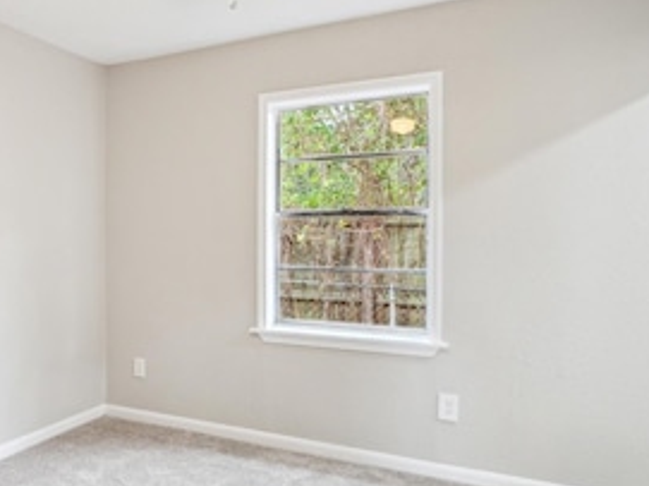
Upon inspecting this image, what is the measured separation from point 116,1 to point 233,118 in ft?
3.60

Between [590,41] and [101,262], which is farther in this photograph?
[101,262]

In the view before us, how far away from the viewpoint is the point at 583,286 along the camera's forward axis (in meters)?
3.37

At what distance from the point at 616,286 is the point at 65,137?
3035mm

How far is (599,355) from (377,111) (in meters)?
1.62

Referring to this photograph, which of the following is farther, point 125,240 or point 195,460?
point 125,240

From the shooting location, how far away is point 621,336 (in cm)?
333

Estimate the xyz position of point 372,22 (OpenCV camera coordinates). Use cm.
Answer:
(21, -121, 366)

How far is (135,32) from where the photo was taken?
11.5ft

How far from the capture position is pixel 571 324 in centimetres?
339

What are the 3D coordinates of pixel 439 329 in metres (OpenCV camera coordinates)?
(0.53, 0.44, 3.56)

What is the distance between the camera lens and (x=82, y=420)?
12.8ft

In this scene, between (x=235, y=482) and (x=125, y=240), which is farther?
(x=125, y=240)

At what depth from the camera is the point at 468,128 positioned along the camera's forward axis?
3.51m

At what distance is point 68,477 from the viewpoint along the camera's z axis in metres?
3.04

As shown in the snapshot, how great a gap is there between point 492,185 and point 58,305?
253cm

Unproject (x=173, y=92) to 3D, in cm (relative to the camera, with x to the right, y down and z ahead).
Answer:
(-100, -99, 401)

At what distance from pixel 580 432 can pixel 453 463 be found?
0.59m

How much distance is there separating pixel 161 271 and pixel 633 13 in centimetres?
277

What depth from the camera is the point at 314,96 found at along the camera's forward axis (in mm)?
3757

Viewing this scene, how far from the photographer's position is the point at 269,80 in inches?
151
